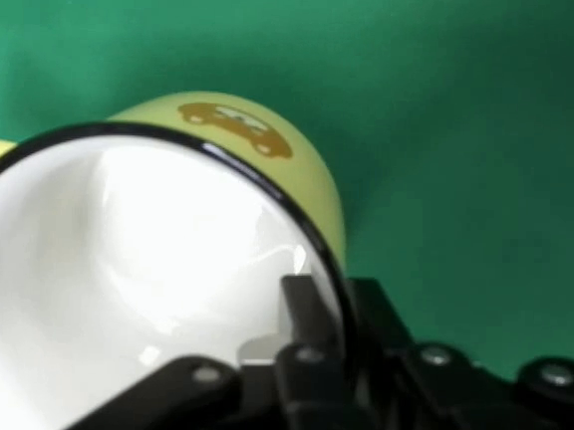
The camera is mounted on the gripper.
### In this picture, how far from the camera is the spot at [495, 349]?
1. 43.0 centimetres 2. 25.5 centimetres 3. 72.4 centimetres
2.

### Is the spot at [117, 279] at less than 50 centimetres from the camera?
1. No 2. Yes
2.

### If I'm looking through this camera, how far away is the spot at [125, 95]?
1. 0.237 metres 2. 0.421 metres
1.

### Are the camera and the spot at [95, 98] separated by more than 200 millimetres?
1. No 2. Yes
2.

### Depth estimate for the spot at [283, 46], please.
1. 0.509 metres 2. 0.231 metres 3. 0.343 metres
2.

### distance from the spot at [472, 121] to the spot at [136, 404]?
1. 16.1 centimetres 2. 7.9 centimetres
1.

